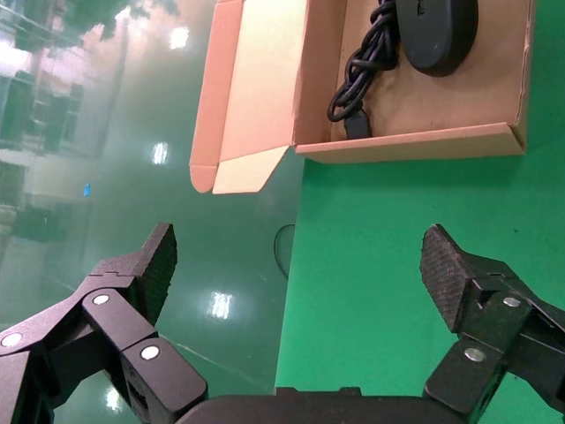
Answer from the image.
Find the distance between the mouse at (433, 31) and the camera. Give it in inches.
12.6
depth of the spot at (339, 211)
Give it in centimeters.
37.8
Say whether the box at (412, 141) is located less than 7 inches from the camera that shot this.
No.
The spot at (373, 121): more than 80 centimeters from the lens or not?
No.
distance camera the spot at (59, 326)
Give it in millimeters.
97
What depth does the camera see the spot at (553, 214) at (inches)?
10.6
